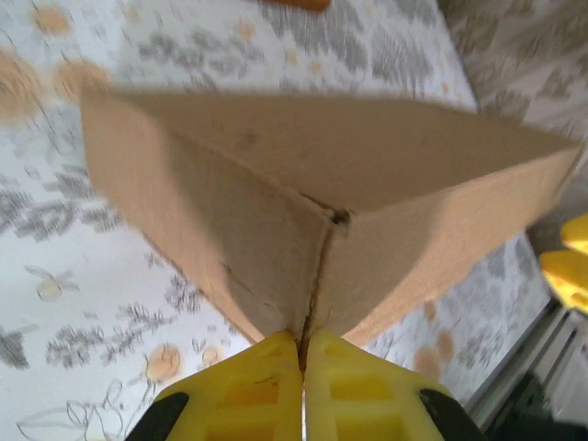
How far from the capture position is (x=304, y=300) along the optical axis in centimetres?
9.3

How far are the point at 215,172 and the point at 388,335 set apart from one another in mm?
243

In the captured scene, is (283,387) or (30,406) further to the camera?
(30,406)

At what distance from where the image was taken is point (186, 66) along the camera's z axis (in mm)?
246

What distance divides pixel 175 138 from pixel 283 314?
0.064m

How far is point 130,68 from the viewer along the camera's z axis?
0.720ft

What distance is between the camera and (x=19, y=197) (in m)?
0.167

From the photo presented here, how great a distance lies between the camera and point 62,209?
177 mm

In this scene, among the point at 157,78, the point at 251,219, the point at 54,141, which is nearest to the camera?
the point at 251,219

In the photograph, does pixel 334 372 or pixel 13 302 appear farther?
pixel 13 302

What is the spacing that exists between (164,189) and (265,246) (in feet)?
0.186

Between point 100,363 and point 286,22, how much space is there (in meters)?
0.307

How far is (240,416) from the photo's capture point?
5.8 centimetres

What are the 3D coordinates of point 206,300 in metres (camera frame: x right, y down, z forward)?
(-0.053, 0.047, 0.210)

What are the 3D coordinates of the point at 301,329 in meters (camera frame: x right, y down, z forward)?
(0.001, 0.030, 0.099)

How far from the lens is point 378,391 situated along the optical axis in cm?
7.0

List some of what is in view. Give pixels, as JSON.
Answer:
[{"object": "box", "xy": [276, 184]}]

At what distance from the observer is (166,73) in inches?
9.22
